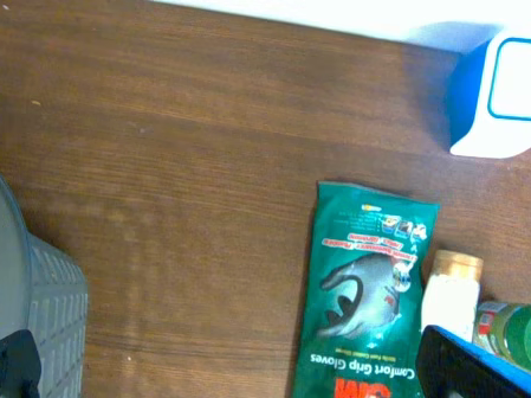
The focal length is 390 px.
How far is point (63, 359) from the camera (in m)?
0.29
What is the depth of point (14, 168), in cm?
43.4
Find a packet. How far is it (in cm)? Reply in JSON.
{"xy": [356, 389], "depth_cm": 40.4}
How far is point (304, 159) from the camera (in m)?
0.47
